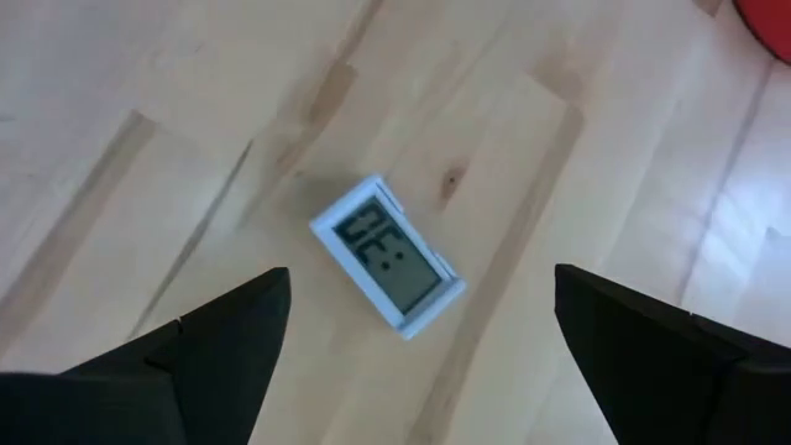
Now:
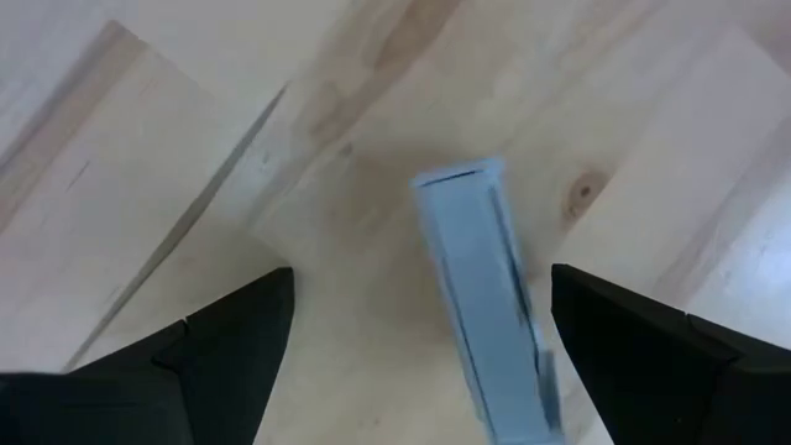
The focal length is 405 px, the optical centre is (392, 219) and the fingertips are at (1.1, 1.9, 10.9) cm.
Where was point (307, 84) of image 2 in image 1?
[265, 138]
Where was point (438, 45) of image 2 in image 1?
[345, 104]
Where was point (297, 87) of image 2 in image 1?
[259, 140]
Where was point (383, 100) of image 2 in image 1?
[317, 142]
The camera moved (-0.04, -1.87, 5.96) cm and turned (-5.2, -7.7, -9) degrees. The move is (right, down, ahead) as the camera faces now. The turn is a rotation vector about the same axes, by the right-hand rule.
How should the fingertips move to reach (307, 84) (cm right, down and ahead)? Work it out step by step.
In image 1: (265, 138)
Lens distortion: small
Without the rotation = (265, 138) rotated by (5.2, 7.7, 9) degrees = (337, 87)
Parallax in x = 337 − 307 = 30 px
Pixels from centre = 337 − 392 = -55 px
Depth = (focal length × move right − pixels from centre × move ahead) ÷ parallax = (405 × (-0.04) − (-55) × 5.96) ÷ 30 = (-16.2 − (-327.8)) ÷ 30 = 311.6 ÷ 30 = 10.4 cm
Right of the camera = (x − centre x) × depth ÷ focal length = (307 − 392) × 10.4 ÷ 405 = -2.2 cm
Down from the camera = (y − centre y) × depth ÷ focal length = (84 − 219) × 10.4 ÷ 405 = -3.5 cm
From the fingertips = (right, down, depth) − fingertips = (-2.2, -3.5, 10.4) − (1.1, 1.9, 10.9) = (-3.3, -5.4, -0.5) cm
Between the fingers? no
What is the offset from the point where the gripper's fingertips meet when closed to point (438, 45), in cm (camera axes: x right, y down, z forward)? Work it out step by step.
In image 1: (345, 104)
Lens distortion: small
Without the rotation = (345, 104) rotated by (5.2, 7.7, 9) degrees = (421, 62)
Parallax in x = 421 − 438 = -17 px
Pixels from centre = 421 − 392 = 29 px
Depth = (focal length × move right − pixels from centre × move ahead) ÷ parallax = (405 × (-0.04) − 29 × 5.96) ÷ (-17) = (-16.2 − 172.84) ÷ (-17) = -189.04 ÷ (-17) = 11.1 cm
Right of the camera = (x − centre x) × depth ÷ focal length = (438 − 392) × 11.1 ÷ 405 = 1.3 cm
Down from the camera = (y − centre y) × depth ÷ focal length = (45 − 219) × 11.1 ÷ 405 = -4.8 cm
From the fingertips = (right, down, depth) − fingertips = (1.3, -4.8, 11.1) − (1.1, 1.9, 10.9) = (0.2, -6.7, 0.2) cm
Between the fingers? no
